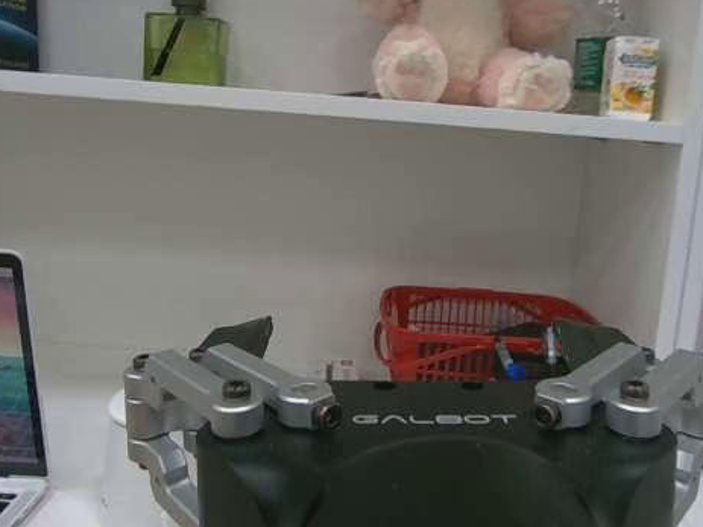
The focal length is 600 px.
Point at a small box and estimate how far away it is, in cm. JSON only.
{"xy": [626, 90], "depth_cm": 56.2}
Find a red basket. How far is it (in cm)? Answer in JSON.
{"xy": [447, 348], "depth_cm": 61.0}
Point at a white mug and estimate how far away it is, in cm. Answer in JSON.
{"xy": [134, 515], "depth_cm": 42.9}
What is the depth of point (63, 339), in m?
0.784
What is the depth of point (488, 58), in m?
0.619
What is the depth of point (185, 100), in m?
0.512
